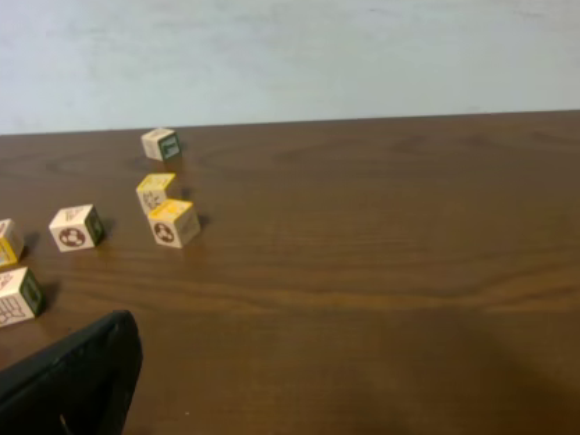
**Question:** How far in the gripper's pointing direction does the yellow-faced cube located at (173, 218) lie beyond the fingertips?
[1] 0.104 m
[2] 0.167 m
[3] 0.269 m
**Answer:** [3] 0.269 m

**Question:** Where does the white block located at (77, 228) sit laterally compared with the fingertips?
[1] right: 0.243 m
[2] left: 0.243 m
**Answer:** [2] left: 0.243 m

**Question:** how far is the yellow-faced cube located at (173, 218) off the gripper centerline, left or right?
[1] left: 0.158 m
[2] right: 0.158 m
**Answer:** [1] left: 0.158 m

